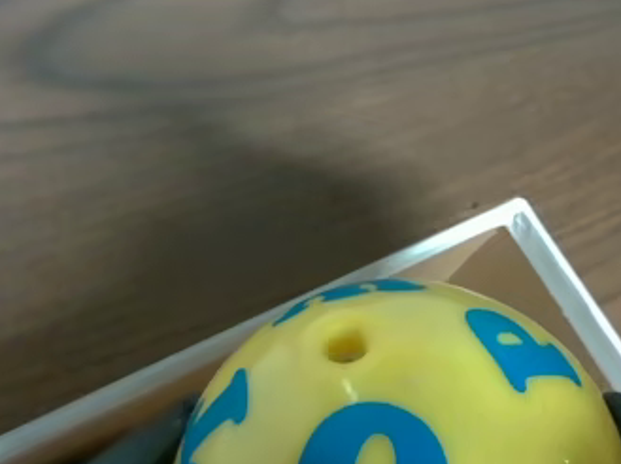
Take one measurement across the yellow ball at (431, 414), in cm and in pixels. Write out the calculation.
True span ≈ 5.4 cm
Opposite edges: (195, 414), (608, 414)
Apparent span = 608 - 195 = 413 px
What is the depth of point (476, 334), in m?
0.08
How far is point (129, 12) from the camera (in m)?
0.29
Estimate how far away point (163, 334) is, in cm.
23.3
